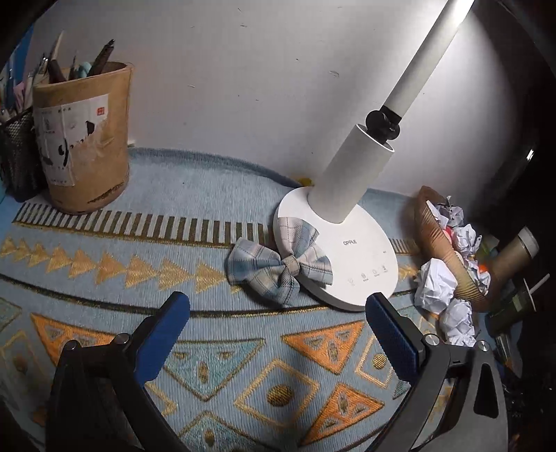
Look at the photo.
(1) between the surface at column 363, row 113 and the surface at column 112, row 224 which is further from camera
Solution: surface at column 363, row 113
(2) Can you tell how far the surface at column 231, row 63 is from the camera, in inches? No need to be exact. Leave out the unit.
Solution: 6
(3) Of the surface at column 334, row 227 and the surface at column 157, row 221, is the latter farther from the camera? Yes or no?
Solution: No.
